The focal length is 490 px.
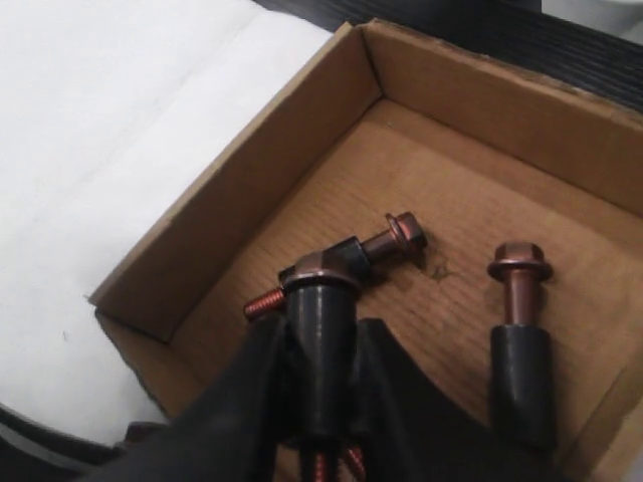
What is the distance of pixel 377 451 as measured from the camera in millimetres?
91

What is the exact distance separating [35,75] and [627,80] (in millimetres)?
343

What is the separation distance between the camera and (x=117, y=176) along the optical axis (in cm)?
26.4

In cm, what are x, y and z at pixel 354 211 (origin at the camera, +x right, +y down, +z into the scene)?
(1.4, -0.3, 21.2)

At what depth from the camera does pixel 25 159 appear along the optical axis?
293 millimetres

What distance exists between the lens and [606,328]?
165 millimetres

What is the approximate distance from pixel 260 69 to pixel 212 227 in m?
0.112

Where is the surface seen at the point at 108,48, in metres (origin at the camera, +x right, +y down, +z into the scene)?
(-0.139, -0.110, 0.322)

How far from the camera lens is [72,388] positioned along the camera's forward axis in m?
0.212

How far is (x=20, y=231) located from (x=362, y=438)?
239mm

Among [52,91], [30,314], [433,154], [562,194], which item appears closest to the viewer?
[562,194]

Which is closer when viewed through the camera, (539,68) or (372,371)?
(372,371)

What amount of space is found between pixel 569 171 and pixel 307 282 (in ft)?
0.411

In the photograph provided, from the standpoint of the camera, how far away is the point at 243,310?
0.204 m

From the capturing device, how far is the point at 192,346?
8.01 inches

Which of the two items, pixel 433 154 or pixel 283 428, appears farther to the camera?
pixel 433 154

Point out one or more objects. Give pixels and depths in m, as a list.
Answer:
- cardboard box (232,192): 0.201 m

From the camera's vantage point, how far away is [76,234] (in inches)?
9.96
